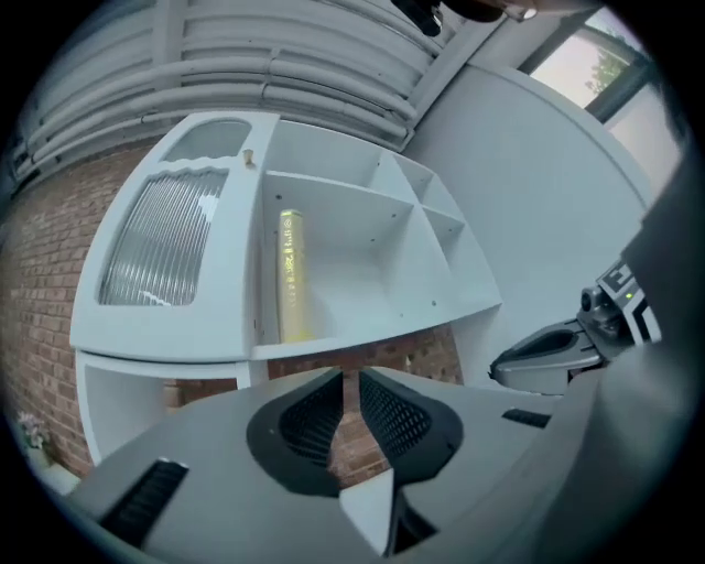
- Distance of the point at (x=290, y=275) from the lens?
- Looks like 23.8 cm.
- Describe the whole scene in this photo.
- A white cabinet with open compartments and a ribbed-glass door stands in front of a brick-patterned surface, with a tall, narrow yellowish item upright inside it. Dark gripper fingers are in the foreground, and another gripper-like device is visible on the right. White beams or pipes run across the top, and there is a window at the upper right.
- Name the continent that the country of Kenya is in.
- Kenya is in Africa.
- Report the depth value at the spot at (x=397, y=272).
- The depth is 51.8 cm.
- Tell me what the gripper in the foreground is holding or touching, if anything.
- The gripper doesn't appear to be holding anything.
